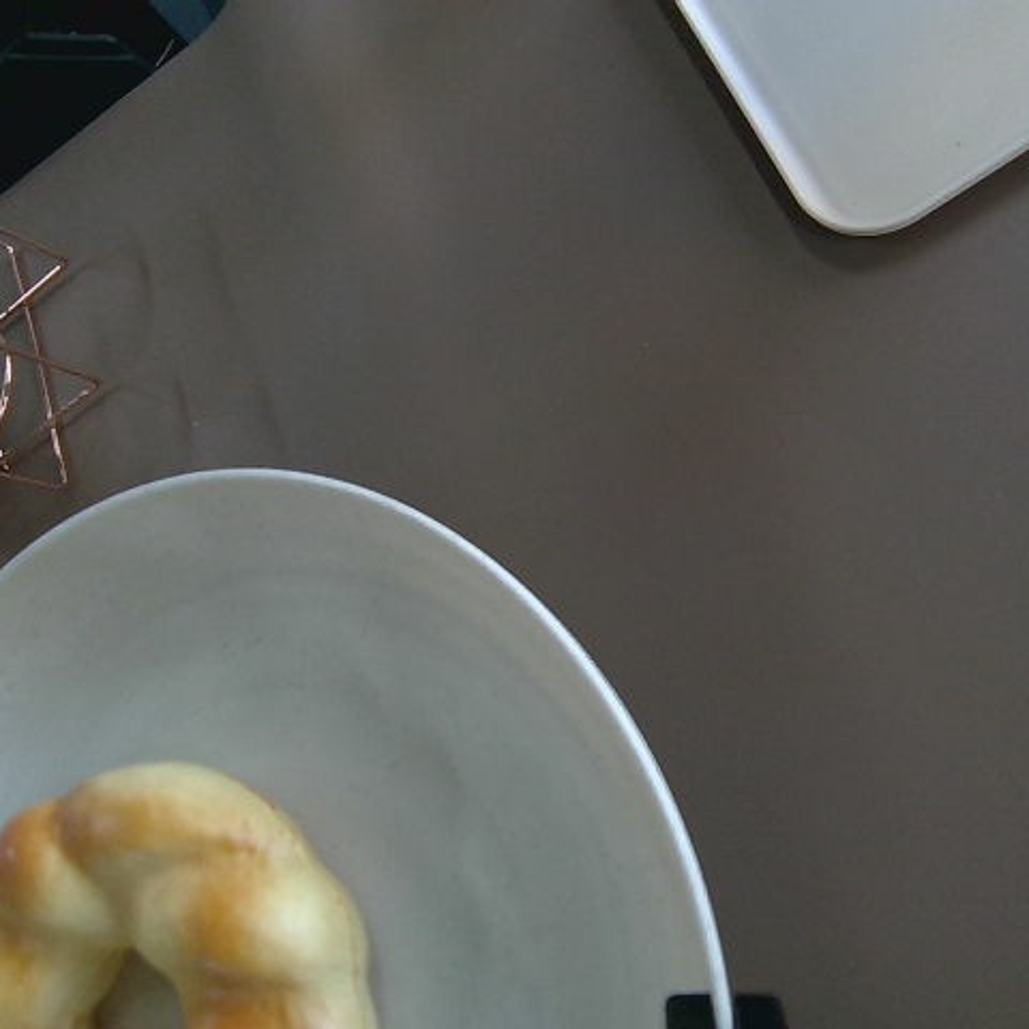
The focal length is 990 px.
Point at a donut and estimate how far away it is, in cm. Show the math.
Pixel: (166, 862)
Edge pixels: (161, 764), (161, 974)
Apparent span = 974 − 764 = 210 px
True span ≈ 3.8 cm
Depth = focal length × true span ÷ apparent span = 990 × 3.8 ÷ 210 = 17.9 cm
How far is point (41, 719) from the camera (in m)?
0.207
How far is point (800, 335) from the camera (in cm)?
39.7
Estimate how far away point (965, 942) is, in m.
0.336
